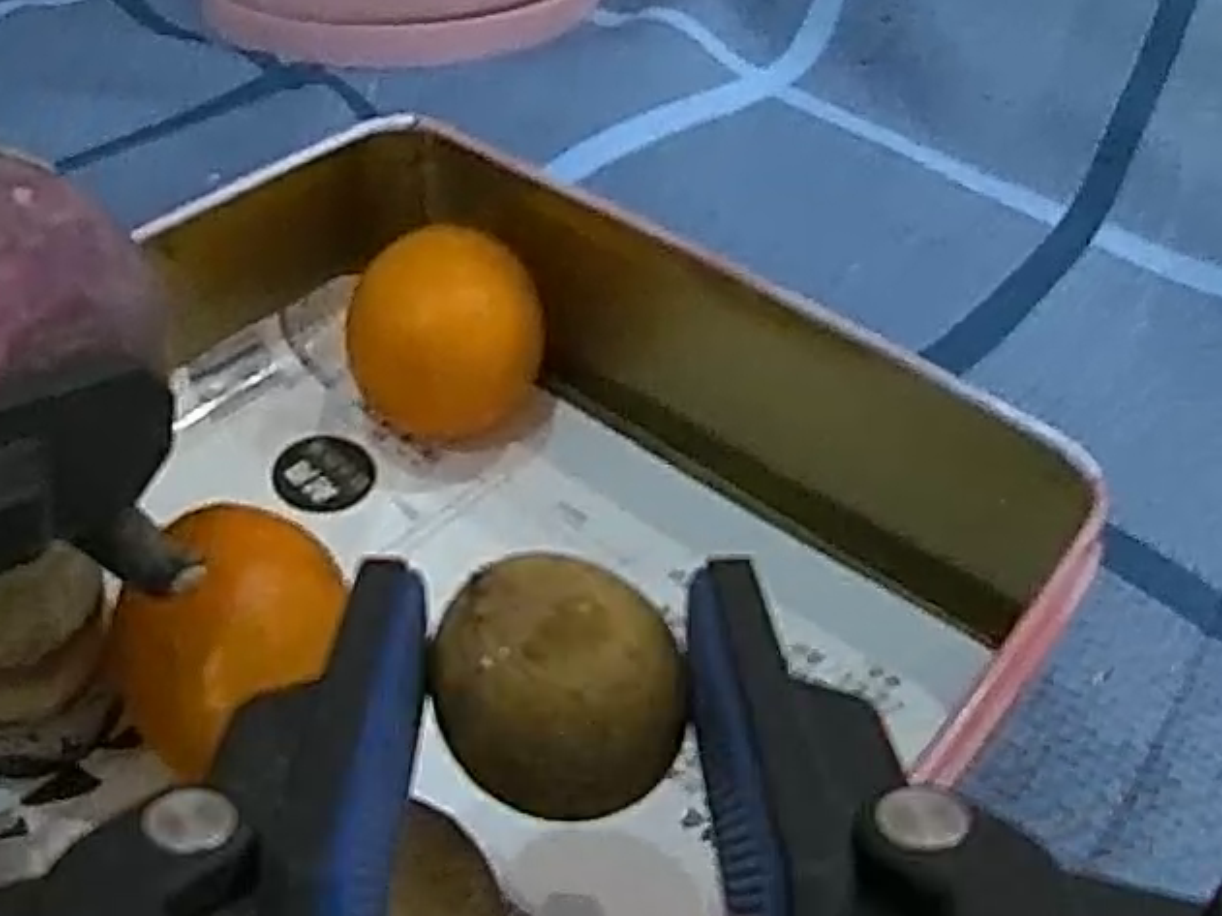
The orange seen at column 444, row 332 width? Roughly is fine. 34 millimeters.
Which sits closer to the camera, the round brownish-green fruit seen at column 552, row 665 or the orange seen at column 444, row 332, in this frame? The round brownish-green fruit.
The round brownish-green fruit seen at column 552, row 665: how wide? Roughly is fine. 26 millimeters.
